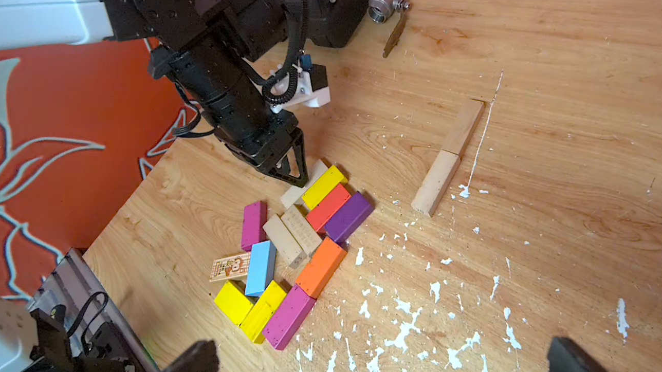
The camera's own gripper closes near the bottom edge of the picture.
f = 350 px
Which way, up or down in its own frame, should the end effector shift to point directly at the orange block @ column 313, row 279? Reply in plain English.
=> For pointing at the orange block @ column 313, row 279, the required vertical shift in gripper coordinates is down.
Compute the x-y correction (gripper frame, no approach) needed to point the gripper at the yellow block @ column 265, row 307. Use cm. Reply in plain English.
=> In the tool frame, pointing the fingers straight at the yellow block @ column 265, row 307 calls for a shift of 13.9 centimetres left and 23.2 centimetres down.
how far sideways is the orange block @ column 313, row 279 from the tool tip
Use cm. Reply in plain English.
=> Taken left-right from the claw, the orange block @ column 313, row 279 is located 8.3 centimetres left.
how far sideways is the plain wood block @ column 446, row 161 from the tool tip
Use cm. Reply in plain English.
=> Taken left-right from the claw, the plain wood block @ column 446, row 161 is located 7.2 centimetres right.
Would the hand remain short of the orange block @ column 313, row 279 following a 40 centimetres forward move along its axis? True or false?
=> false
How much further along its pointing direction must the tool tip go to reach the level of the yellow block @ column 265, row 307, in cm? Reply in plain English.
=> Along the gripper's pointing direction, the yellow block @ column 265, row 307 lies ahead of the fingertips by 22.5 centimetres.
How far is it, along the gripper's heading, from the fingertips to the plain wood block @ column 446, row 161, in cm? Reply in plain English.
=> The remaining forward travel before the fingers are even with the plain wood block @ column 446, row 161 is 30.5 centimetres.
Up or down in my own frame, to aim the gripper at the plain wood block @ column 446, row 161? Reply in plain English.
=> For pointing at the plain wood block @ column 446, row 161, the required vertical shift in gripper coordinates is down.
